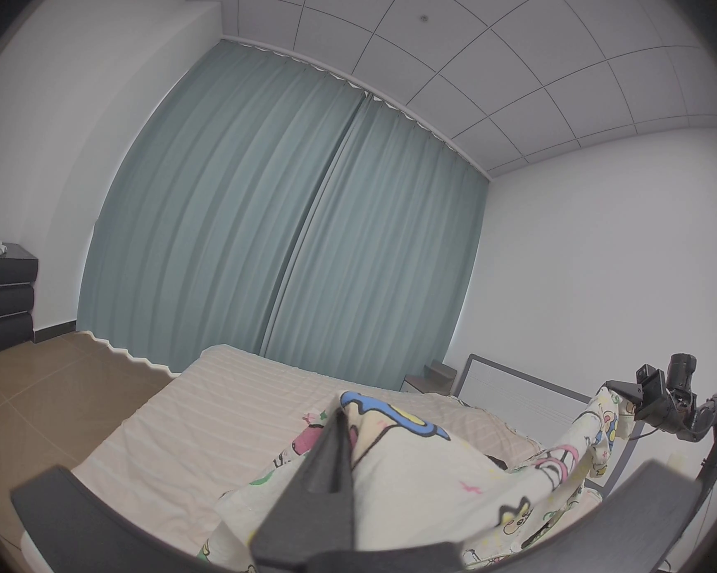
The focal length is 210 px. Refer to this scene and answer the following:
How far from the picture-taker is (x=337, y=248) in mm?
1620

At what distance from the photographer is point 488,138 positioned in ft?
5.617

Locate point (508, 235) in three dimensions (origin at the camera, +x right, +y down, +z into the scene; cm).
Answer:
(146.6, -51.5, 182.3)

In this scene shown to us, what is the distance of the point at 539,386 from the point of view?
108.3 centimetres

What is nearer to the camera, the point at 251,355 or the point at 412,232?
the point at 251,355

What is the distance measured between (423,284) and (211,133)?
217.4 centimetres

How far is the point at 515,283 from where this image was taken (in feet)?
5.286

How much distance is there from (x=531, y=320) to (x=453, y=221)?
3.927 feet

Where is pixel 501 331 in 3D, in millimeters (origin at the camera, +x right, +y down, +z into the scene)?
(1203, 370, 1585)

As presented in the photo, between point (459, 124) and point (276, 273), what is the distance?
221.0cm

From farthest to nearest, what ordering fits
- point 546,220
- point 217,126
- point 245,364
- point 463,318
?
point 463,318, point 546,220, point 217,126, point 245,364

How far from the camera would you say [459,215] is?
6.821 feet

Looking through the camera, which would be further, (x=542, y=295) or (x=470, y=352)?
(x=470, y=352)

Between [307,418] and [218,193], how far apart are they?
5.031 ft

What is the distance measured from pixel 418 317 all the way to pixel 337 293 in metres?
0.802

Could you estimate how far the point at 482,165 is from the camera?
6.975 feet

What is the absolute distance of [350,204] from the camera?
1642mm

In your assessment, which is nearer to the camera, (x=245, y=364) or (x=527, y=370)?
(x=245, y=364)

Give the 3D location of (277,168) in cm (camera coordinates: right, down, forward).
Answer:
(-59.5, -88.4, 142.2)

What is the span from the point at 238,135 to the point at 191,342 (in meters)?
1.581

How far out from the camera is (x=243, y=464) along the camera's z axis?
17.22 inches

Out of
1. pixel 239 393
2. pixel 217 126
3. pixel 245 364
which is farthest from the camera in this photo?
pixel 217 126

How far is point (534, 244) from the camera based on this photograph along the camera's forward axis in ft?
5.018
